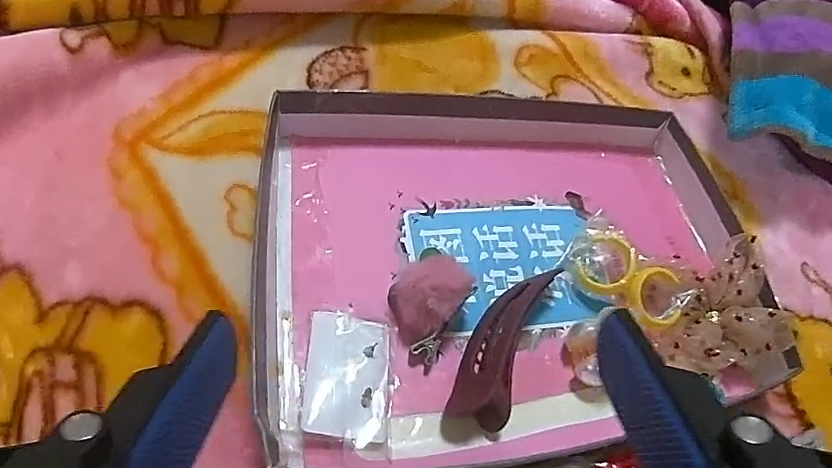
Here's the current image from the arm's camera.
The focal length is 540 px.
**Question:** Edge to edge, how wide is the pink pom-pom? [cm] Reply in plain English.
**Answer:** The span of the pink pom-pom from edge to edge is 4.4 centimetres.

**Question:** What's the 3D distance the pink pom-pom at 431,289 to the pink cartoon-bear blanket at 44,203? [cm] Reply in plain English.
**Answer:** A straight line from the pink pom-pom at 431,289 to the pink cartoon-bear blanket at 44,203 would be 24.2 centimetres long.

